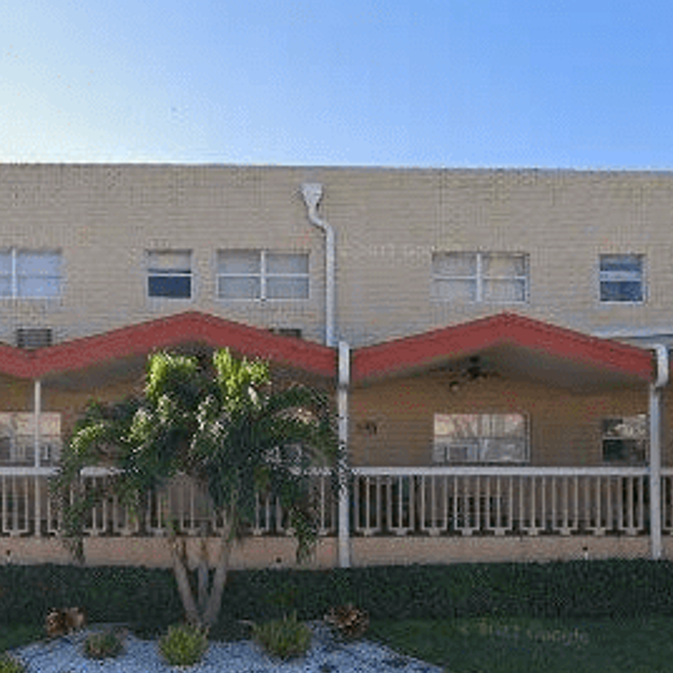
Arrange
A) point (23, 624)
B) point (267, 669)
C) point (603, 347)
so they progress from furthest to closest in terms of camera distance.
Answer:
point (603, 347)
point (23, 624)
point (267, 669)

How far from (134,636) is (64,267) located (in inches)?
293

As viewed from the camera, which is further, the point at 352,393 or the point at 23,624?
the point at 352,393

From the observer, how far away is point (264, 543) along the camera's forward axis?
33.0 feet

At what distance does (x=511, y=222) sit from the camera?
14563 mm

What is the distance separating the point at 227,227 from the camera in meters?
14.1

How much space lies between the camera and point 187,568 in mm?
9073

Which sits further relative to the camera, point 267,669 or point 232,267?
point 232,267

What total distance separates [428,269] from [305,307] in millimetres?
2193

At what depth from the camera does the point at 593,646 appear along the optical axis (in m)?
8.21

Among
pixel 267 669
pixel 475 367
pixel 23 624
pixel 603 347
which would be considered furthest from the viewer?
pixel 475 367

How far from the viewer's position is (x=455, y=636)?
328 inches

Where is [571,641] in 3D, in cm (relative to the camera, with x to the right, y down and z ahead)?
(247, 325, 836)

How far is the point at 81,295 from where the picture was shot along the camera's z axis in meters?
13.6

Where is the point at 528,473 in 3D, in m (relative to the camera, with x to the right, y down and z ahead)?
(2.46, 1.83, 10.58)

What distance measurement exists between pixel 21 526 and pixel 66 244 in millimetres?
5499

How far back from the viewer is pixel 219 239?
554 inches

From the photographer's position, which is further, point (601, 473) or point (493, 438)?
point (493, 438)

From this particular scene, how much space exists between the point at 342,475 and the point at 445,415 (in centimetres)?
492

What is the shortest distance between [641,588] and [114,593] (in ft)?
20.7

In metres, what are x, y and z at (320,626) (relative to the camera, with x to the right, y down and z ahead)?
(-0.19, 3.31, 8.84)

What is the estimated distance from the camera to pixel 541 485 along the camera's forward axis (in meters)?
11.0

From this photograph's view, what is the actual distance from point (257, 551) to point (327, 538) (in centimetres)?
93
